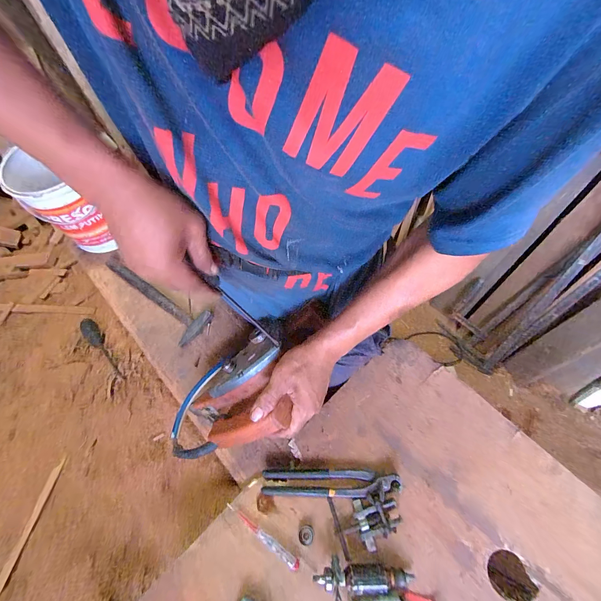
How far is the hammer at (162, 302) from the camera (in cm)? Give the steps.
Edge pixels: (112, 255), (191, 342)
Physical size across the view ≈ 26.1 cm
Size in the image = √((191 - 112)² + (342 - 255)²) = 118 px
Focal length ≈ 290 px
Distance from the camera = focal length × physical size / size in the image = 290 × 26.1 / 118 = 64.1 cm
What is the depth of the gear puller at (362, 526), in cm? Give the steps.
Edge pixels: (333, 520), (402, 520)
Physical size across the view ≈ 10.3 cm
Size in the image = 402 - 333 = 69 px
Distance from the camera = focal length × physical size / size in the image = 290 × 10.3 / 69 = 43.3 cm
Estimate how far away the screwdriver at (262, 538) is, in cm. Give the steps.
Edge pixels: (229, 503), (298, 569)
Physical size across the view ≈ 14.8 cm
Size in the image = √((298 - 229)² + (569 - 503)²) = 95 px
Distance from the camera = focal length × physical size / size in the image = 290 × 14.8 / 95 = 45.2 cm
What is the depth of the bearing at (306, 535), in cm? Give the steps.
Edge pixels: (306, 524), (306, 546)
Physical size across the view ≈ 3.5 cm
Size in the image = 546 - 524 = 22 px
Distance from the camera = focal length × physical size / size in the image = 290 × 3.5 / 22 = 46.1 cm
